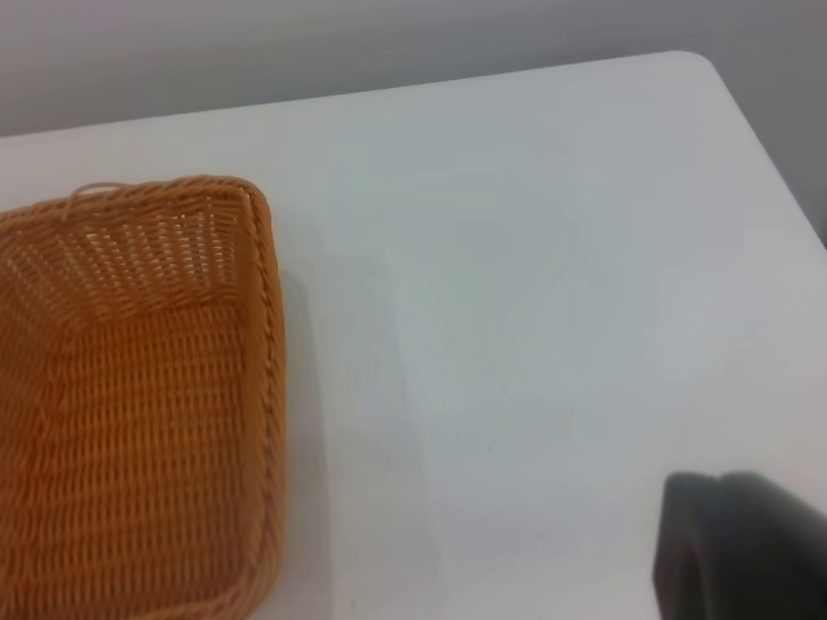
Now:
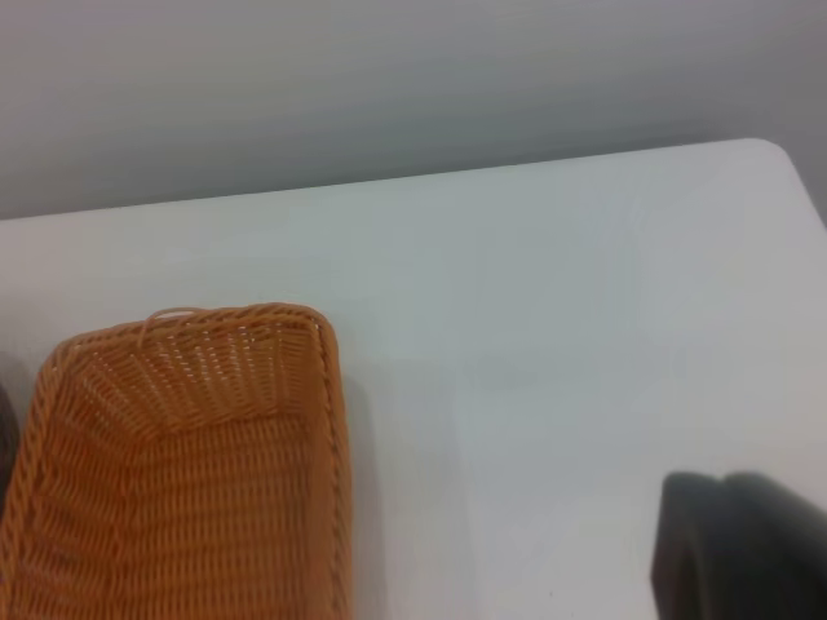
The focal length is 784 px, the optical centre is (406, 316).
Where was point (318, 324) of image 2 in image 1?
[249, 193]
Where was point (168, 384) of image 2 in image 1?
[96, 268]
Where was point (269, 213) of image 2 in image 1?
[203, 125]
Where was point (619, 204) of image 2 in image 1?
[553, 106]
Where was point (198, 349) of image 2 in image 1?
[126, 227]
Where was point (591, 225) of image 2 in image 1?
[525, 125]
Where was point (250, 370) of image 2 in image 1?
[181, 251]
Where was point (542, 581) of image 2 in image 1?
[481, 435]
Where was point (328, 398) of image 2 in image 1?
[260, 259]
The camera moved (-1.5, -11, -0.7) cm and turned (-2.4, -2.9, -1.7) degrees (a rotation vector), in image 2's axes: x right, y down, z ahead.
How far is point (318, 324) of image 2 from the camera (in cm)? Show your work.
In image 1: (249, 193)
Lens distortion: small
Corrected for the turn = (249, 193) rotated by (2.4, 2.9, 1.7) degrees = (293, 156)
Shift in y = 156 - 324 = -168 px
Pixels from centre = 156 - 316 = -160 px
Depth = (focal length * move down - pixels from centre * move ahead) / shift = (784 * (-11) - (-160) * (-0.7)) / (-168) = (-8624 - 112) / (-168) = -8736 / (-168) = 52.0 cm
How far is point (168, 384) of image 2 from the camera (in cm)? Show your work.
In image 1: (96, 268)
Lens distortion: small
Corrected for the turn = (96, 268) rotated by (2.4, 2.9, 1.7) degrees = (142, 228)
Shift in y = 228 - 384 = -156 px
Pixels from centre = 228 - 316 = -88 px
Depth = (focal length * move down - pixels from centre * move ahead) / shift = (784 * (-11) - (-88) * (-0.7)) / (-156) = (-8624 - 61.6) / (-156) = -8685.6 / (-156) = 55.7 cm
